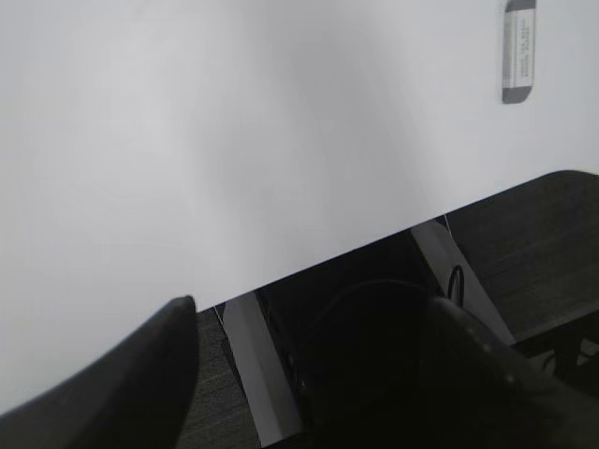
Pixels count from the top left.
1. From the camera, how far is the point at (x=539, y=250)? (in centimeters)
roughly 103.0 cm
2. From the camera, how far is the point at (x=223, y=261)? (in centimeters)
roughly 29.9 cm
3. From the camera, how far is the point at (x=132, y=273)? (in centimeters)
roughly 29.3 cm
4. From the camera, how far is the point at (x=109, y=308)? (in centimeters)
roughly 29.7 cm
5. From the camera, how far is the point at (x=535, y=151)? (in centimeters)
roughly 30.5 cm
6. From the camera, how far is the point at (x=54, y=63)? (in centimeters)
roughly 25.7 cm
